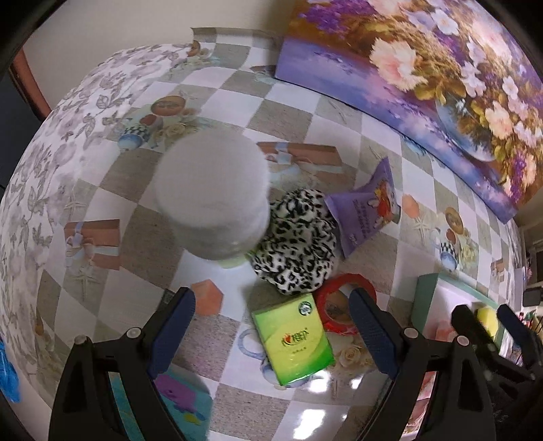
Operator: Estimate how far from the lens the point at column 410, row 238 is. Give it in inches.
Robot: About 7.8 inches.
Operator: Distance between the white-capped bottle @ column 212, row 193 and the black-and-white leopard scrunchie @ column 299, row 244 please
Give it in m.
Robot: About 0.088 meters.
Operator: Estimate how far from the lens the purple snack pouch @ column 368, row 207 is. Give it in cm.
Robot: About 15.9 centimeters.
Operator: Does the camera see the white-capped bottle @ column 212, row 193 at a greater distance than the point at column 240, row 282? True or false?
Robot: False.
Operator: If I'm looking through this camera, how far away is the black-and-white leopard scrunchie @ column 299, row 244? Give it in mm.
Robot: About 150 millimeters.
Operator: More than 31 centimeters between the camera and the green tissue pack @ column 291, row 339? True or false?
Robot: False.
